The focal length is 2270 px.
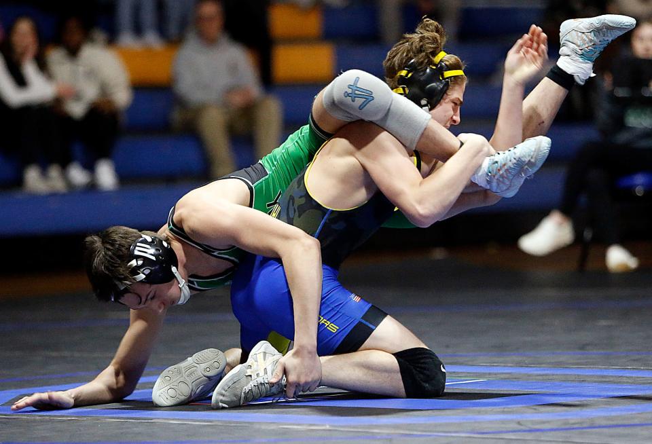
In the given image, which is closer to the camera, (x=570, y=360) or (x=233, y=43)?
(x=570, y=360)

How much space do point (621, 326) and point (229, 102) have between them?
7140mm

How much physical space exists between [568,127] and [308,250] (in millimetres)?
11908

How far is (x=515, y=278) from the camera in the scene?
43.0 ft

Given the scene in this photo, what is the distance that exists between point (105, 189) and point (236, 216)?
849 cm

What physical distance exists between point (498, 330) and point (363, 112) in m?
3.22

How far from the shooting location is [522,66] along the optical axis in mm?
6930

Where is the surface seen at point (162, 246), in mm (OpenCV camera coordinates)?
(-453, 67, 6305)

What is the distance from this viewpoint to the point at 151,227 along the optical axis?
15.0 meters

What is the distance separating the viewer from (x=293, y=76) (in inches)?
712

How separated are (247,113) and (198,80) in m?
0.45

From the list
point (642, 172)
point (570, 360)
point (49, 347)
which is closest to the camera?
point (570, 360)

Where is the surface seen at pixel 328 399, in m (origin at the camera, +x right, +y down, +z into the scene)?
(0.01, 0.51, 6.50)

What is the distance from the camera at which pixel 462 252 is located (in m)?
16.6

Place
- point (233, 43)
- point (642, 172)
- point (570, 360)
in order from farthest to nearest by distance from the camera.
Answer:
1. point (233, 43)
2. point (642, 172)
3. point (570, 360)

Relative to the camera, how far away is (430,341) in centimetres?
884

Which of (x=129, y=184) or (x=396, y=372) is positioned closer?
(x=396, y=372)

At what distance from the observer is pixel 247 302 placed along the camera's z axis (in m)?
6.55

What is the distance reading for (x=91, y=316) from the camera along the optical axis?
440 inches

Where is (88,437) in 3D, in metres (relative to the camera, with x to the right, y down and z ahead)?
(-0.58, 0.53, 5.56)

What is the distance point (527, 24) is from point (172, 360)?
1220 cm

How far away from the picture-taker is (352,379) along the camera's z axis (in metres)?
6.29

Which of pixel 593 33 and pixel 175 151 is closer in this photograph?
pixel 593 33
